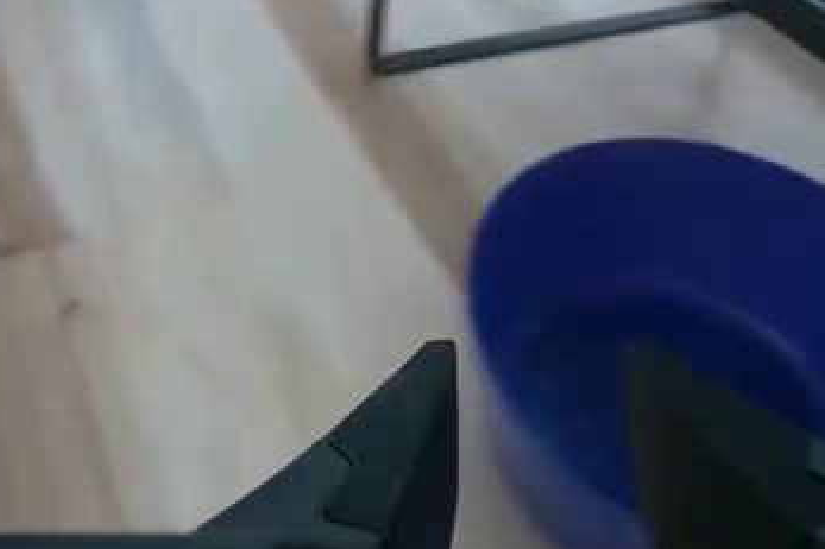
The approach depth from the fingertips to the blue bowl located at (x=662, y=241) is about 10.2 cm.
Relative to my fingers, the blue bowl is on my right.
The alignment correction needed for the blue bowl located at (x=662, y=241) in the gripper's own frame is 4.3 cm right and 2.1 cm down.
